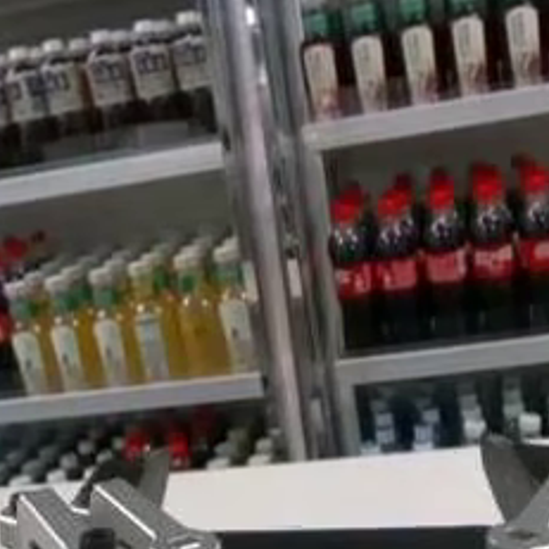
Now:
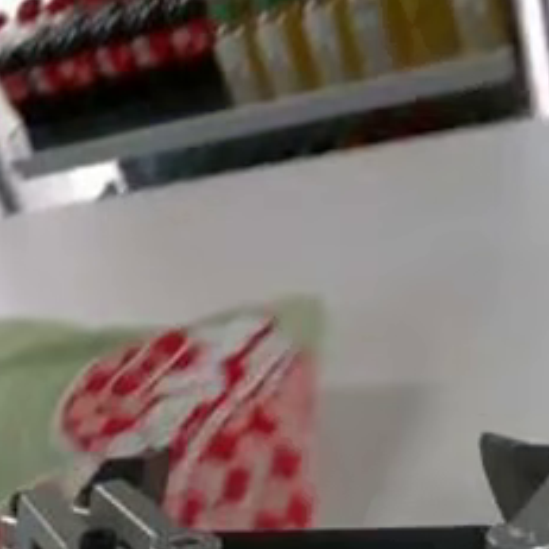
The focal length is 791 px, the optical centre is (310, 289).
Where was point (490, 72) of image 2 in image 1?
[251, 389]
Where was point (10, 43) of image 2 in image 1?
out of view
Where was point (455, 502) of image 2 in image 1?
out of view
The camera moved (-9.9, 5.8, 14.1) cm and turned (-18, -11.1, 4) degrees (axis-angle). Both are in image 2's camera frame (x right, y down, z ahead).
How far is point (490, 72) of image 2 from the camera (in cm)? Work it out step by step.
Match in image 1: (251, 389)
Lens distortion: small
With the camera's turn undone = (251, 389) rotated by (18, 11.1, -4) degrees = (405, 136)
Parallax in x = 405 - 490 = -85 px
Pixels from centre = 405 - 310 = 95 px
Depth = (focal length * move right - pixels from centre * move ahead) / parallax = (791 * (-9.9) - 95 * 14.1) / (-85) = (-7830.9 - 1339.5) / (-85) = -9170.4 / (-85) = 107.9 cm
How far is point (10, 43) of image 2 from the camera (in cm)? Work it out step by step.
Match in image 1: out of view, so can't triangulate
Depth by eye ~ 131.9 cm
